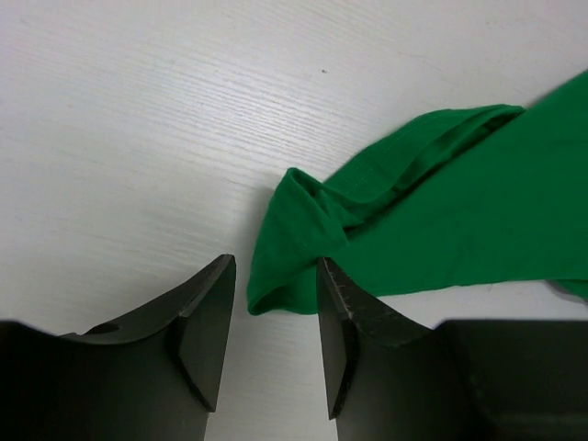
Out of pixel (x=130, y=28) and pixel (x=167, y=402), which one is the farther away? Answer: Pixel (x=130, y=28)
So how far away from us is pixel (x=209, y=117) in this picture? Answer: 185 millimetres
Depth check: which is nearer the camera, pixel (x=32, y=251) or pixel (x=376, y=144)? Answer: Pixel (x=32, y=251)
I need to know which of pixel (x=503, y=113) and pixel (x=200, y=79) is farther from the camera. Answer: Pixel (x=503, y=113)
Determine the distance from pixel (x=376, y=144) to pixel (x=167, y=402). Answer: 173 millimetres
How far off is pixel (x=209, y=117) from pixel (x=200, y=79)? Answer: 19 millimetres
